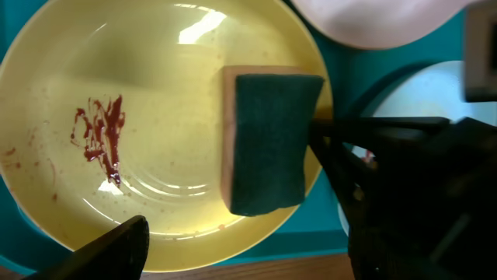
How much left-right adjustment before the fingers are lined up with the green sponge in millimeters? right 12
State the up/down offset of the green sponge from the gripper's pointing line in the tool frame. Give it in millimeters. up 6
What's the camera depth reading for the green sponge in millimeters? 151
